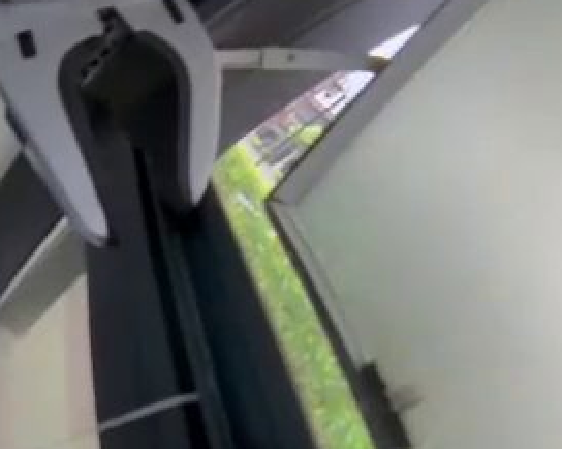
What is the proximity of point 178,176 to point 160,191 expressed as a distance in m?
0.02

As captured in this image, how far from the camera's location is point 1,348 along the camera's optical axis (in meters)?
0.51

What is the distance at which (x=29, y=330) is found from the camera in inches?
24.48

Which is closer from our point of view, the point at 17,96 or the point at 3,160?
the point at 17,96

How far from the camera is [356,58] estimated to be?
481 mm

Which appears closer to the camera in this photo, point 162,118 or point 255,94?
point 162,118

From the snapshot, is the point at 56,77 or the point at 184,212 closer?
the point at 56,77

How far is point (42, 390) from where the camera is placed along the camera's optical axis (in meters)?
0.54

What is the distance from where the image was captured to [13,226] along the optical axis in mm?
437

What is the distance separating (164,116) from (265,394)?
0.14 meters

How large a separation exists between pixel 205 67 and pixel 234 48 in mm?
302

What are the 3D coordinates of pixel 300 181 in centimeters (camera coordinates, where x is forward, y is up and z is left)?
(57.9, 7.7, -3.5)

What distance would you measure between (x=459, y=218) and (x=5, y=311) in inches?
34.99

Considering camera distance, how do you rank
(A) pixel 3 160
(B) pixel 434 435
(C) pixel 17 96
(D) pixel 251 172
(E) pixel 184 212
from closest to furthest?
1. (C) pixel 17 96
2. (E) pixel 184 212
3. (B) pixel 434 435
4. (A) pixel 3 160
5. (D) pixel 251 172

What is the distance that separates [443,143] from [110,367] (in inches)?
19.01

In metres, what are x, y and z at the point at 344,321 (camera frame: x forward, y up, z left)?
(0.431, -0.133, -0.093)

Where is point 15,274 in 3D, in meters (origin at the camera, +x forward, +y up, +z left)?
(0.486, -0.065, 0.528)

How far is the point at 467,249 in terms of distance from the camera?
37.6 cm

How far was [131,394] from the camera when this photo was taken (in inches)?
4.69

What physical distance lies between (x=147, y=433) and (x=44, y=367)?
2.513ft

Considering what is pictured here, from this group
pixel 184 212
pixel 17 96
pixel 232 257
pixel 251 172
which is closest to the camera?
pixel 17 96

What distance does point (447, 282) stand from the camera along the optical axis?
0.38 metres

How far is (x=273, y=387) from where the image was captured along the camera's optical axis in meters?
0.11
